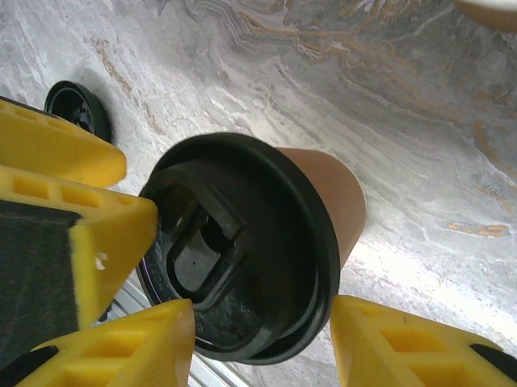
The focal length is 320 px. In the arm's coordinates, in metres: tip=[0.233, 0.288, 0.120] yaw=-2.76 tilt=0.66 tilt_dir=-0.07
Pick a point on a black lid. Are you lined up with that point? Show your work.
Black lid: at (235, 242)
Spot straight below the gripper: (263, 313)
Offset right in the picture ≈ -0.005 m
Offset up in the picture ≈ 0.022 m
Picture right, in the arm's axes = (cos(yaw), sin(yaw)) = (cos(-2.76), sin(-2.76)) = (-0.928, -0.372)
Picture up, in the arm's axes = (-sin(yaw), cos(yaw)) = (0.372, -0.928)
Move = offset right × picture right + offset up × picture up = -0.005 × (-0.928, -0.372) + 0.022 × (0.372, -0.928) = (0.013, -0.019) m
Target = tip + move = (0.233, 0.288) + (0.013, -0.019) = (0.246, 0.269) m
Length of the move = √(0.013² + (-0.019)²) = 0.023 m
Lined up (within 0.02 m)? 0.023 ≥ 0.02, so no
